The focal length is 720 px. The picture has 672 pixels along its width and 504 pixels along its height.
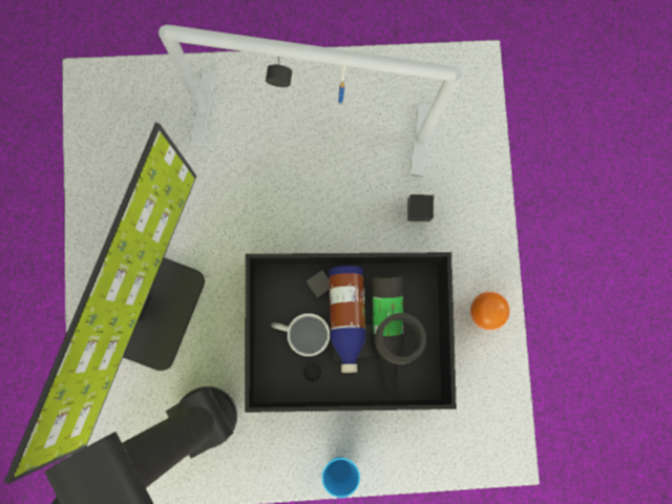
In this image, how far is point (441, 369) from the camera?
147.5cm

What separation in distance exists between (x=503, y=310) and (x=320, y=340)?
37.5 centimetres

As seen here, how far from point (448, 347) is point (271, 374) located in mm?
366

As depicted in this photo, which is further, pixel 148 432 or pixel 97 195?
pixel 97 195

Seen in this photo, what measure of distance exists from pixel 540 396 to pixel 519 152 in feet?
2.74

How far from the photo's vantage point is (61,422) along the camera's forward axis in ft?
3.80

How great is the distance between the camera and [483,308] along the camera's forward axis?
4.721 feet

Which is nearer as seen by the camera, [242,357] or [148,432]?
[148,432]

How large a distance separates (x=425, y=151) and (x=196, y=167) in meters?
0.49

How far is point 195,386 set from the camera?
1.47 metres

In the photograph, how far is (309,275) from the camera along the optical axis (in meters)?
1.50

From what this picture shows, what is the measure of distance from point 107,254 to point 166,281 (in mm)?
411

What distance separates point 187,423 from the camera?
118.8 centimetres

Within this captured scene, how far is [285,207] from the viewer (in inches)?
59.93

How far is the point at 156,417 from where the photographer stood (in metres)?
1.46

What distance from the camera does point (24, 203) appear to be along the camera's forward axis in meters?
2.44

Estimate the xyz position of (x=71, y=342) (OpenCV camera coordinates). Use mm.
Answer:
(-390, 134, 1066)

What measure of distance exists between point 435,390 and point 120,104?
89.6 centimetres

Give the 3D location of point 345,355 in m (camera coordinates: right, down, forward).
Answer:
(0.019, 0.199, 1.388)

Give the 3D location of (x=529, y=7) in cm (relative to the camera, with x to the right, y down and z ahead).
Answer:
(69.4, -87.4, 257.6)
